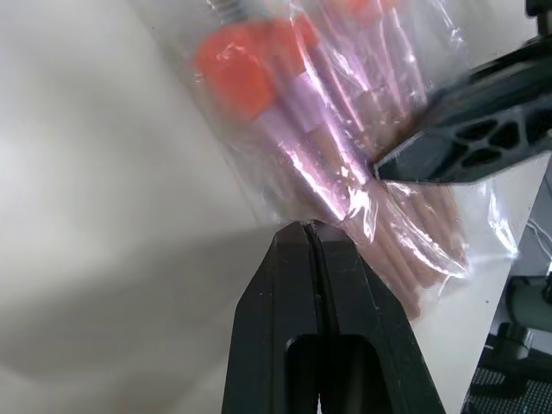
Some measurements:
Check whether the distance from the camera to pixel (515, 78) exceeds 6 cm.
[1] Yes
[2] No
1

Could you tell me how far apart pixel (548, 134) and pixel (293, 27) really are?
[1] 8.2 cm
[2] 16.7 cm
1

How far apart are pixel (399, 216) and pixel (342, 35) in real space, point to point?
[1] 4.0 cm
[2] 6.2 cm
2

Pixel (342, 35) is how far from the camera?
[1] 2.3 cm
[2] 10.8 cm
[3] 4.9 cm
2

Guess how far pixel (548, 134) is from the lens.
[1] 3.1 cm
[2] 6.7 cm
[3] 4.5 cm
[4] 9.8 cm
4

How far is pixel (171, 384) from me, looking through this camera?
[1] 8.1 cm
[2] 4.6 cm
1

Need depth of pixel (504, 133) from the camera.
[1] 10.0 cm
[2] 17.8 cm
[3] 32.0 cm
1

